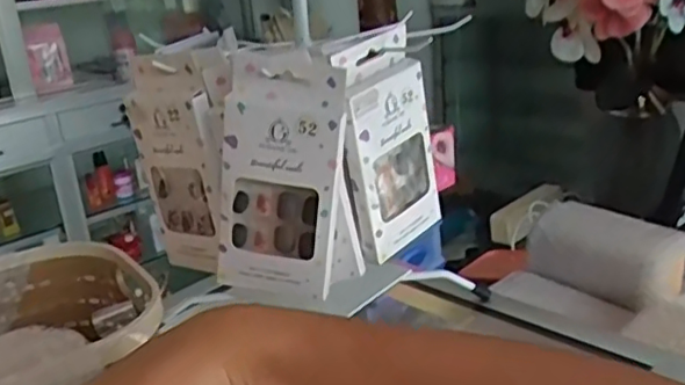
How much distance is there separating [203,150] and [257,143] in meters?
0.042

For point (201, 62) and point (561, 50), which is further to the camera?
point (561, 50)

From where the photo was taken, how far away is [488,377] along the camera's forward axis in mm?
269

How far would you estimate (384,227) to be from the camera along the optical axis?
0.460 metres

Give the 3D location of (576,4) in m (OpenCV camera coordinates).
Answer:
(0.380, -0.306, 1.144)

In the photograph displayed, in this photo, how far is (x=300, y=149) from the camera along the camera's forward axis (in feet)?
1.307

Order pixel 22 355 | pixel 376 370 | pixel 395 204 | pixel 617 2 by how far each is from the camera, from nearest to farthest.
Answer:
pixel 376 370 → pixel 22 355 → pixel 395 204 → pixel 617 2

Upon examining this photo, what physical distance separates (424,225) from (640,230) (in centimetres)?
37.5

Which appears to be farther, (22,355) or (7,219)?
(7,219)

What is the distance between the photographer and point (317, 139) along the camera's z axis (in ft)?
1.296

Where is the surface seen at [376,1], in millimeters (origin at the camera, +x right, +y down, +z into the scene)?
(127, -710, 2622)

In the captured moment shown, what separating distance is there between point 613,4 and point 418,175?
2.420ft

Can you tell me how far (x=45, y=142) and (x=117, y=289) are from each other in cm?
132.8

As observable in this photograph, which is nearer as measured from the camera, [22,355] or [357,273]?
[22,355]

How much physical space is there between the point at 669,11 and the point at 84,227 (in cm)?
137.1

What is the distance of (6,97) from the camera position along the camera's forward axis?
1774 mm

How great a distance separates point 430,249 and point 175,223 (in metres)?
0.384

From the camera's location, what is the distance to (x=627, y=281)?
716 millimetres

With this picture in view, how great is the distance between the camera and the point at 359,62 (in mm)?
428

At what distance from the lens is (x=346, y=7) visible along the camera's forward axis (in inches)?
96.83

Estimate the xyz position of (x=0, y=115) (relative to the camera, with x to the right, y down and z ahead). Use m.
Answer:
(-0.796, -0.180, 1.642)

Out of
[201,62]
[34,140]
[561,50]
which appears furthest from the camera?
[34,140]

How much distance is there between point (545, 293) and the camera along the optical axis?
2.567 ft
